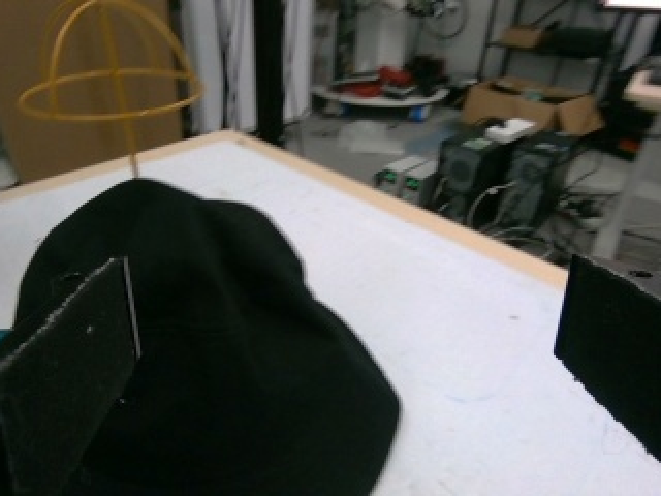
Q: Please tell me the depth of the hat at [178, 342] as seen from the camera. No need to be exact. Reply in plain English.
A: It's 21 centimeters away.
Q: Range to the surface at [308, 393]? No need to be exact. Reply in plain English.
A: It's roughly 26 centimeters from the lens.
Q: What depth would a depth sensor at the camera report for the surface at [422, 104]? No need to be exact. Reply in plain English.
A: Roughly 302 centimeters.
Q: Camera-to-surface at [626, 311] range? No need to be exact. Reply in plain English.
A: That's 8 centimeters.
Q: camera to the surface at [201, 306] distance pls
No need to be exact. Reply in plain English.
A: Around 21 centimeters.
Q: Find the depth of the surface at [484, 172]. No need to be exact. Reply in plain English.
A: Looks like 170 centimeters.
